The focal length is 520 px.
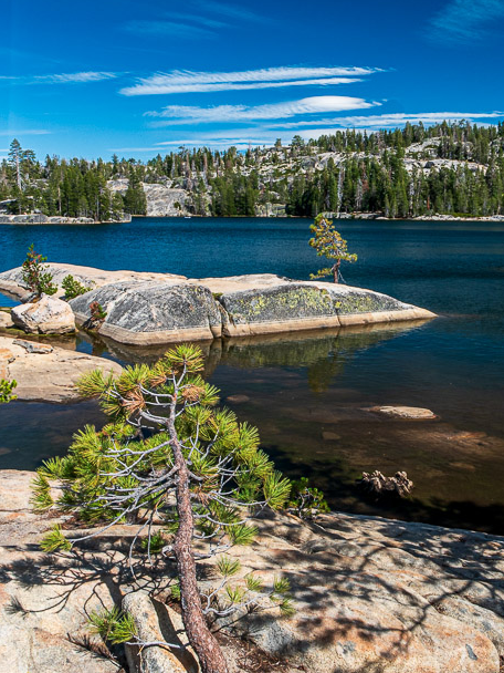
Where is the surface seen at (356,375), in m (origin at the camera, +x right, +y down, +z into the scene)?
(5.54, 2.09, 27.19)

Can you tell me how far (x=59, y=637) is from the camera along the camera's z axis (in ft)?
20.1

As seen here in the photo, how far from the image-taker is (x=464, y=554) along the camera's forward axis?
10.1m

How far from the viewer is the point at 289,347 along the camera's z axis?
33048 millimetres

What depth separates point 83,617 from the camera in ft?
21.0

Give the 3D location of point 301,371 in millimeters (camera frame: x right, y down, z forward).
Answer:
(2666, 1893, 27792)

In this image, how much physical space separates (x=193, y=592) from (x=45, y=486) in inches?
86.3

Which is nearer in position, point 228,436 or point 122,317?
point 228,436

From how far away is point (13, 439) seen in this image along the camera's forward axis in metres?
17.9

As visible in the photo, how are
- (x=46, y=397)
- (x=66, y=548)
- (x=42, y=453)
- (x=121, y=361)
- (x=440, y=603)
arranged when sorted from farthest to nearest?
(x=121, y=361)
(x=46, y=397)
(x=42, y=453)
(x=440, y=603)
(x=66, y=548)

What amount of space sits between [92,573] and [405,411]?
53.6 feet

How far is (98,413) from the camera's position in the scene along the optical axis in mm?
20509

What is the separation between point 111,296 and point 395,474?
1049 inches

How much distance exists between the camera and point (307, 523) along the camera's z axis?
1116 cm

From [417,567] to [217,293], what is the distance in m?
31.1

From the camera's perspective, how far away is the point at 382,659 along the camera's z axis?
6.07 metres

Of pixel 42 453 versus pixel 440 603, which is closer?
pixel 440 603

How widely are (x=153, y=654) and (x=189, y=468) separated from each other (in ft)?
7.12

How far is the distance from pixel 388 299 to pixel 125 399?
3666 cm

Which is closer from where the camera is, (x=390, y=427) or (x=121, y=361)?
(x=390, y=427)

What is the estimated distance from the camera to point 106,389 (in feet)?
20.5

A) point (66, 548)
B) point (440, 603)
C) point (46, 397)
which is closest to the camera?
point (66, 548)

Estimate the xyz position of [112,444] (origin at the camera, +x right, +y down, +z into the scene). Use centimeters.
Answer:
(-174, 134, 642)
